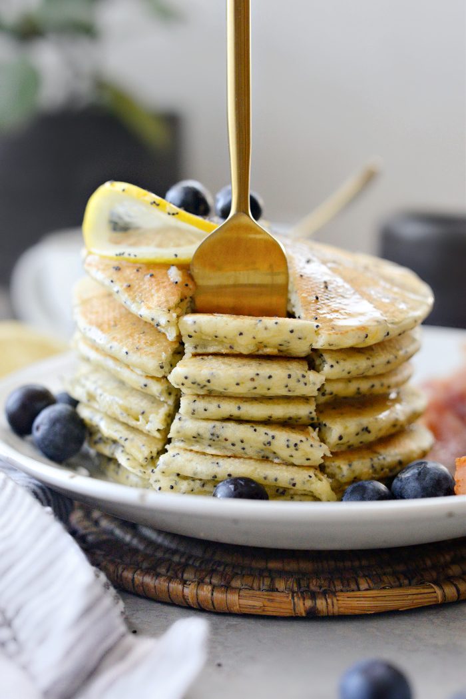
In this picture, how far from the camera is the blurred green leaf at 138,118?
The range from the camera to the blurred green leaf at 138,118 is 74.7 centimetres.
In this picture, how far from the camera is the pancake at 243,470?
The range from the camera to the pancake at 243,470 is 27.9 centimetres.
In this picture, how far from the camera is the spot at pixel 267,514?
The range from the camera to the spot at pixel 267,514 is 24.9 centimetres.
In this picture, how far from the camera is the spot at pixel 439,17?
The range from the camera to the spot at pixel 439,17 is 80.4 centimetres.
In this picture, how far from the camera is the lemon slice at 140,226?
The range from the camera to the lemon slice at 140,226 is 31.5 centimetres.
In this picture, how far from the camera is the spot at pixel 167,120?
The range from the camera to the spot at pixel 167,120 is 80.1 centimetres.
